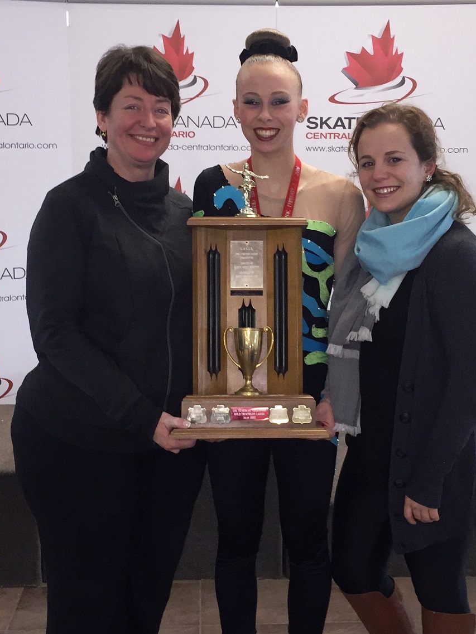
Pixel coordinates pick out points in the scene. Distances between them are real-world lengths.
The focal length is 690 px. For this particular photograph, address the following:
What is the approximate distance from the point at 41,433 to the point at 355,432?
0.72 m

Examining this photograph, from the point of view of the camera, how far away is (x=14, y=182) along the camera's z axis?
353 cm

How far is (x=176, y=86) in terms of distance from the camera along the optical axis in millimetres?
1568

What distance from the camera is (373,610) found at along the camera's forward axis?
5.60ft

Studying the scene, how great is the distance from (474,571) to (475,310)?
1527mm

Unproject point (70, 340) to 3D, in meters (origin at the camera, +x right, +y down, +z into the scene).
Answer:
(-0.35, 0.05, 1.45)

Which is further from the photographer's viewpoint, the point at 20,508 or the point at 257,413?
the point at 20,508

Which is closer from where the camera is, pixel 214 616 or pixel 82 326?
pixel 82 326

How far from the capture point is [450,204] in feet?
4.93

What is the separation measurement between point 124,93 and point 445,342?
875 millimetres

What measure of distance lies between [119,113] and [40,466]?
0.79 meters

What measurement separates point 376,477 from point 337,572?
11.1 inches

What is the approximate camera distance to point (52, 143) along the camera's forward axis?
3.51 m

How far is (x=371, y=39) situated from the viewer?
3.40m

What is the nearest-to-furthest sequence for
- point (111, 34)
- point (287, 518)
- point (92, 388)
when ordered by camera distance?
point (92, 388) → point (287, 518) → point (111, 34)

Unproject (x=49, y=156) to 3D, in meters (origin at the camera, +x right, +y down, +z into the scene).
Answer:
(-0.95, -0.81, 3.52)

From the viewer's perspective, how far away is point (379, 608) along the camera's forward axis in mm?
1706

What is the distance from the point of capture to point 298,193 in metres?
1.75

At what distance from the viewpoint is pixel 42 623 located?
7.49 feet

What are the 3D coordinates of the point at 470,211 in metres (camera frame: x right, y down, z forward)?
(0.54, -0.25, 1.59)

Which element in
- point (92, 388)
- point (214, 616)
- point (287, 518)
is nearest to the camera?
point (92, 388)

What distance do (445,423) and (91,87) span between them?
8.79 feet

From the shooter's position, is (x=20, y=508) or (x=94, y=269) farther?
(x=20, y=508)
